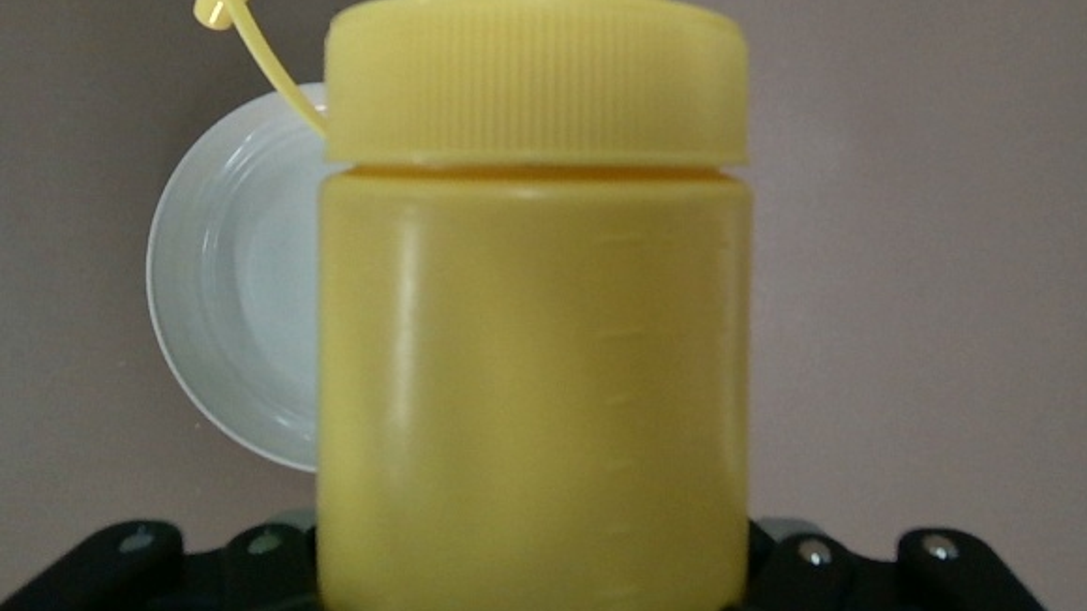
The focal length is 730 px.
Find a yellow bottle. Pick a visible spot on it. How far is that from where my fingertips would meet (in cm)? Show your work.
Where the fingertips would meet: at (556, 469), depth ≈ 16.4 cm
Yellow bottle: at (535, 225), depth ≈ 7.2 cm
Forward = object depth - fingertip depth = 7.2 - 16.4 = -9.2 cm
Right of the fingertips ≈ 0.4 cm
Down from the fingertips ≈ -5.8 cm
Straight-line distance = √(forward² + right² + down²) = √((-9.2)² + 0.4² + (-5.8)²) = 10.9 cm
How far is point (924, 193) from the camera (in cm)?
37.4
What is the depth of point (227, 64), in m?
0.381
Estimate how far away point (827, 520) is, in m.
0.388
